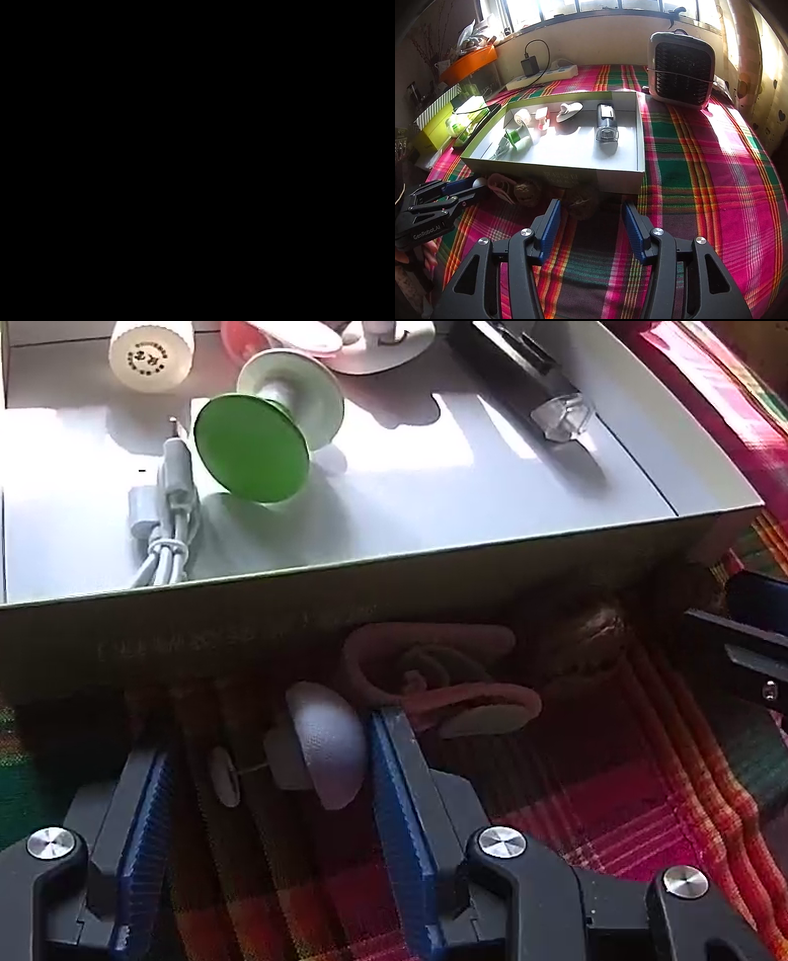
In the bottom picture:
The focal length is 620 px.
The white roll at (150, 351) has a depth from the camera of 16.5 centimetres.
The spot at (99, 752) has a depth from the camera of 11.9 centimetres.
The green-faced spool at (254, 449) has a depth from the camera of 15.5 centimetres.
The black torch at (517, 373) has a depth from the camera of 22.5 centimetres.
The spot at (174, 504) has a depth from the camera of 14.5 centimetres.
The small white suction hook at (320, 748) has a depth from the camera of 11.1 centimetres.
